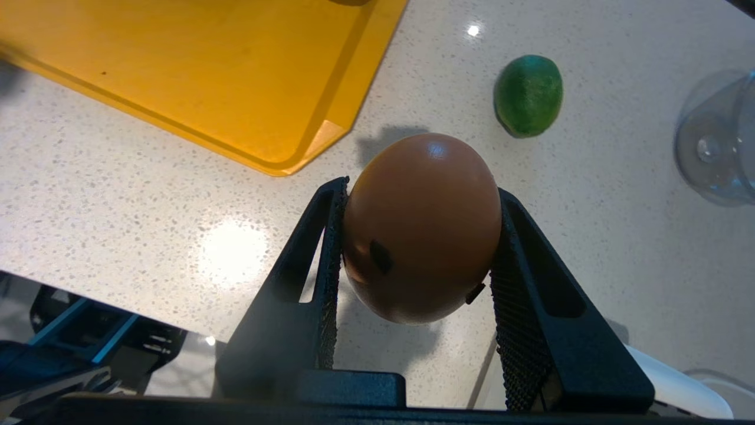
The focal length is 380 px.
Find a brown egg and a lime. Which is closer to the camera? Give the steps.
Brown egg: pixel (423, 205), depth ≈ 9.3 cm
Lime: pixel (528, 95), depth ≈ 36.8 cm
Compare the depths: 9.3 < 36.8
Answer: brown egg
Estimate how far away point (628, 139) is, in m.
0.457
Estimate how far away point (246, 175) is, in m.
0.365
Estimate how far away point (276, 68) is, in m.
0.368
